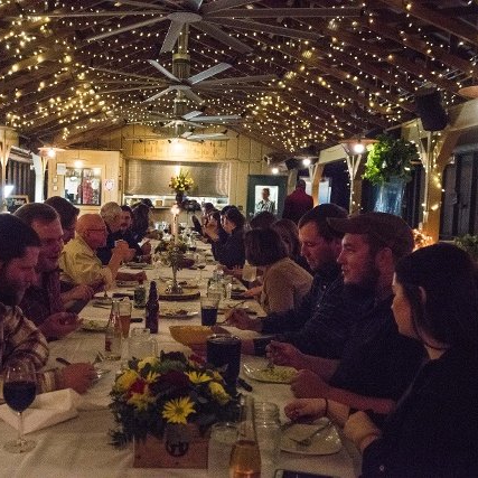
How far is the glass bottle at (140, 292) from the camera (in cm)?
402.7
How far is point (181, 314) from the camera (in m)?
3.65
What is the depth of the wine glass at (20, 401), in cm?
162.7
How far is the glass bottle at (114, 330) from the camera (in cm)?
257.2
